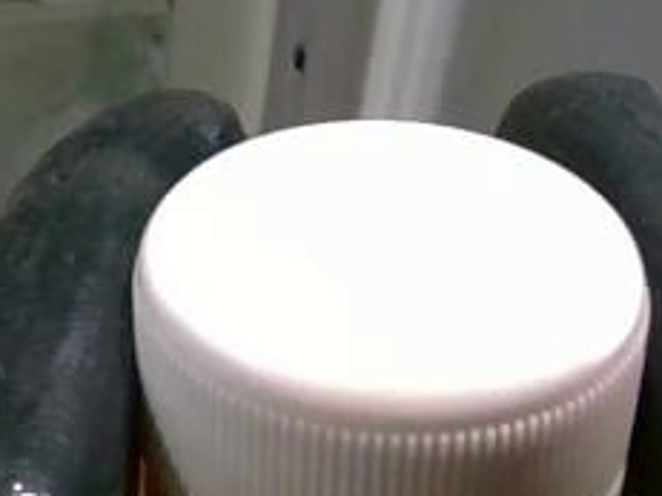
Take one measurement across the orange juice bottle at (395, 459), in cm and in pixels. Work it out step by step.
Actual size: about 2.6 cm
Opposite edges: (150, 455), (623, 463)
Size in pixels = sqrt((623 - 150)^2 + (463 - 455)^2) = 473 px
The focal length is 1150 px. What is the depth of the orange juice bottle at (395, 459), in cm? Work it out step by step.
Depth = focal length * actual size / size in pixels = 1150 * 2.6 / 473 = 6.3 cm
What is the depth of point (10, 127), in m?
0.54
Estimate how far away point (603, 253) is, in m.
0.07
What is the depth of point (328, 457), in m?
0.06
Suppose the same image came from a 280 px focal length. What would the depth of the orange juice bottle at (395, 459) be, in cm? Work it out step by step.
Depth = focal length * actual size / size in pixels = 280 * 2.6 / 473 = 1.5 cm
